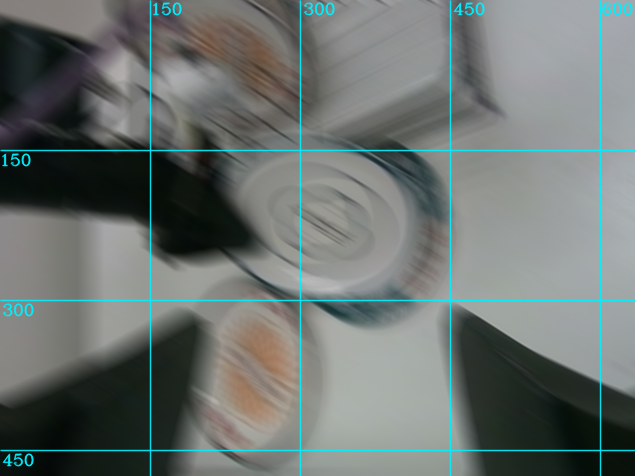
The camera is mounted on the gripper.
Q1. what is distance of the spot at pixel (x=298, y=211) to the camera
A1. 0.426 m

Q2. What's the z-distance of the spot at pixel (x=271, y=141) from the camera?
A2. 0.607 m

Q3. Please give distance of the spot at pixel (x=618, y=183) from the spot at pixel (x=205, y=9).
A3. 0.401 m

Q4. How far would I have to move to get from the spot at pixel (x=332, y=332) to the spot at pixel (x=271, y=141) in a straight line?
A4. 0.249 m

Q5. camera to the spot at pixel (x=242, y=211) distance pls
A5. 0.426 m

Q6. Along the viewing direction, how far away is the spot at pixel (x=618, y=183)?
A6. 0.351 m

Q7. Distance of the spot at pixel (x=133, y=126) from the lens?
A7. 0.842 m

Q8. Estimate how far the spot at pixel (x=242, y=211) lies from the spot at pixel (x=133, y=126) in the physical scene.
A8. 0.509 m

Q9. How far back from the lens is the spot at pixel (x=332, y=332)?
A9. 0.504 m

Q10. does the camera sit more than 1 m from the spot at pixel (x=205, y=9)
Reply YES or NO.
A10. NO

